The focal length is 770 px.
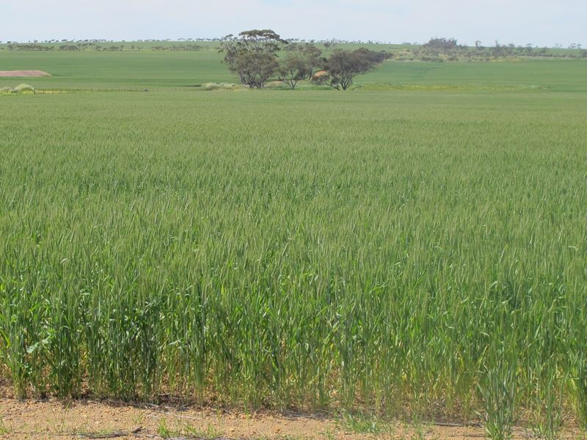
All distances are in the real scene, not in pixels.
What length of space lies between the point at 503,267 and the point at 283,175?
23.6 ft

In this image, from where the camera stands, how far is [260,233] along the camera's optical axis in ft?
20.9

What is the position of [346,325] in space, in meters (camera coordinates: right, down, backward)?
(0.30, 0.59, -4.36)

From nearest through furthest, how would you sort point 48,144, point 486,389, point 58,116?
point 486,389, point 48,144, point 58,116

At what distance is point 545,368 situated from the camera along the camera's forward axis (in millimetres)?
4312

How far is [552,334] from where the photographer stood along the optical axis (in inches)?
167

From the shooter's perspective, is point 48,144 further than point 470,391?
Yes

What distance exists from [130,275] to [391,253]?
1.88 meters

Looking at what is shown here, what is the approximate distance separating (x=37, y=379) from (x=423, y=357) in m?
2.24

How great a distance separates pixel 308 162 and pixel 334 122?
1575 cm

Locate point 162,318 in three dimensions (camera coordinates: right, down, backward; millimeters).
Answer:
(-767, 578, -4535)

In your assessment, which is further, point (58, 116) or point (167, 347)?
point (58, 116)

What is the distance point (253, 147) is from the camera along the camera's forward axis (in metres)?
17.6

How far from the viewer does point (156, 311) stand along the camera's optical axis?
4.57 metres

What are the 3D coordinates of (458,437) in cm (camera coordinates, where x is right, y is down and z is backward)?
(86, 113, -404)

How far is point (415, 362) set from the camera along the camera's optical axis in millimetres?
4234

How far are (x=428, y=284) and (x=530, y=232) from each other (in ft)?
8.14

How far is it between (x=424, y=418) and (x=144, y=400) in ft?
5.27

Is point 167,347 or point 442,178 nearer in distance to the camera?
point 167,347

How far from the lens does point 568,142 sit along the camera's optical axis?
20.5 meters

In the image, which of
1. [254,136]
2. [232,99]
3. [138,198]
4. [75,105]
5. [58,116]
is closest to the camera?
[138,198]

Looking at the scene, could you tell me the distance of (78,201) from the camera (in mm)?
9016

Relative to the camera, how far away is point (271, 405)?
4.36 metres
